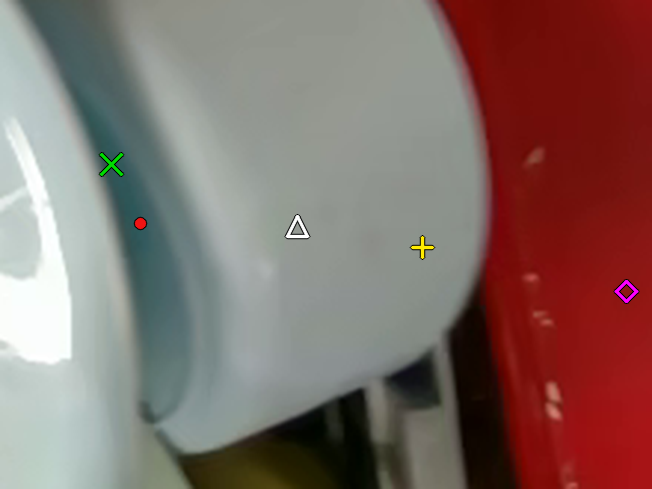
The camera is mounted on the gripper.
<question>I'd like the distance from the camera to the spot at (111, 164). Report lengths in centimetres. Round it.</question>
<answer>14</answer>
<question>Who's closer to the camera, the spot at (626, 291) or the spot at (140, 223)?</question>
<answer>spot at (140, 223)</answer>
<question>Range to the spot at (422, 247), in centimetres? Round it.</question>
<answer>16</answer>
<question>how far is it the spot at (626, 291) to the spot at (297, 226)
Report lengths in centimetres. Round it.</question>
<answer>18</answer>
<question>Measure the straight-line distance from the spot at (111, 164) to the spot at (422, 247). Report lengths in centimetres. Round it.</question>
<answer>5</answer>
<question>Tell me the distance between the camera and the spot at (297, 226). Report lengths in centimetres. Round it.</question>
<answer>14</answer>
